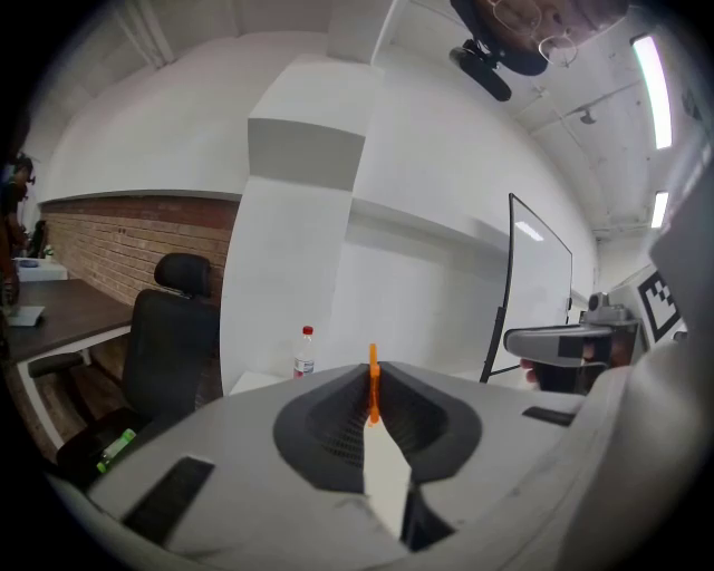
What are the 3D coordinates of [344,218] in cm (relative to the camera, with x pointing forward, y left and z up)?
(55.3, 6.4, 22.2)

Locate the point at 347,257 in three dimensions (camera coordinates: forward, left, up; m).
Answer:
(0.729, 0.068, 0.113)

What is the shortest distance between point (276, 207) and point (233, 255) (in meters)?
0.215

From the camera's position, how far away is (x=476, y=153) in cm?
72.1

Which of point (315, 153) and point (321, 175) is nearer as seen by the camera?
point (315, 153)

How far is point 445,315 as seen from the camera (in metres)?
0.859

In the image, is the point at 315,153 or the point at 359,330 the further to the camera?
the point at 359,330

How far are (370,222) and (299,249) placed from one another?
1.208 ft

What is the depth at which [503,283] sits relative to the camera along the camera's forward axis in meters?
0.970

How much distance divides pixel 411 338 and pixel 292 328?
57.5cm

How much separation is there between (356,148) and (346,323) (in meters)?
0.674

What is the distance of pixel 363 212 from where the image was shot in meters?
0.708

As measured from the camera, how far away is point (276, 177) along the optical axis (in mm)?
489

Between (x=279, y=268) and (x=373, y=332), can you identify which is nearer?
(x=279, y=268)

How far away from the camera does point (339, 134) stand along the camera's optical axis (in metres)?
0.404

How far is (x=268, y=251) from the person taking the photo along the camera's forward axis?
503 mm

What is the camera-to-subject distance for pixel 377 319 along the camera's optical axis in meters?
0.772

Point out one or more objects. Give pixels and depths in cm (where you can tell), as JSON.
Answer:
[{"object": "small bottle", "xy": [304, 351], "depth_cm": 47.2}, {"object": "star stick", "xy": [374, 389]}, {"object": "black office chair", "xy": [169, 336]}]
